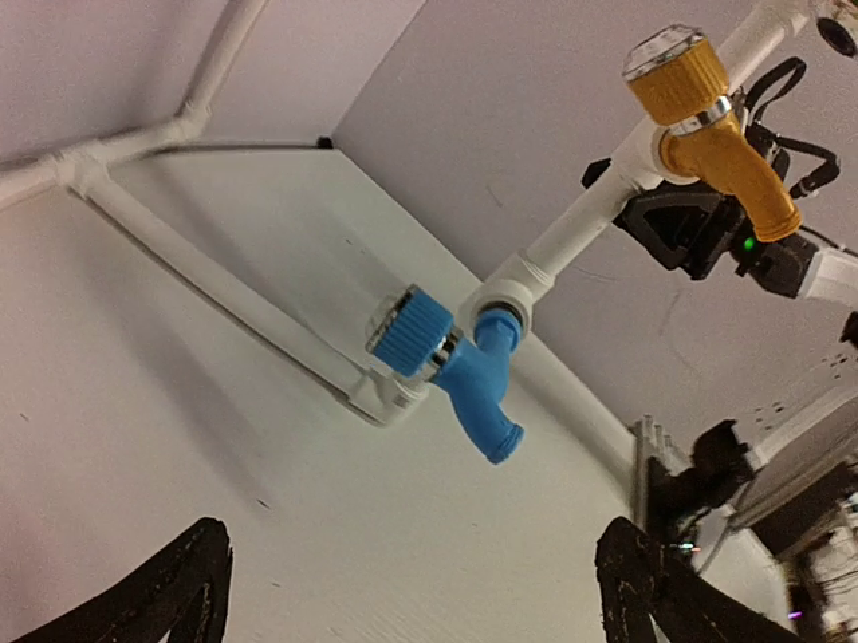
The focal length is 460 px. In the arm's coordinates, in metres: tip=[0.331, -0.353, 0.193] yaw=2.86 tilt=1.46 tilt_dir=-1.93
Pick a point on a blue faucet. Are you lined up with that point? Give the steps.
Blue faucet: at (418, 340)
Where the gripper would land if lowered straight down: below the picture
Offset right in the picture ≈ 0.013 m
Offset up in the picture ≈ 0.108 m
Picture right, in the arm's axes = (cos(yaw), sin(yaw)) = (cos(2.86), sin(2.86)) = (-0.961, 0.278)
Picture up, in the arm's axes = (-sin(yaw), cos(yaw)) = (-0.278, -0.961)
Move = offset right * picture right + offset up * picture up = 0.013 * (-0.961, 0.278) + 0.108 * (-0.278, -0.961) = (-0.043, -0.100) m
Target = tip + move = (0.331, -0.353) + (-0.043, -0.100) = (0.288, -0.453) m
Length of the move = sqrt((-0.043)^2 + (-0.100)^2) = 0.109 m
Lined up (within 0.02 m)? 0.109 >= 0.02, so no
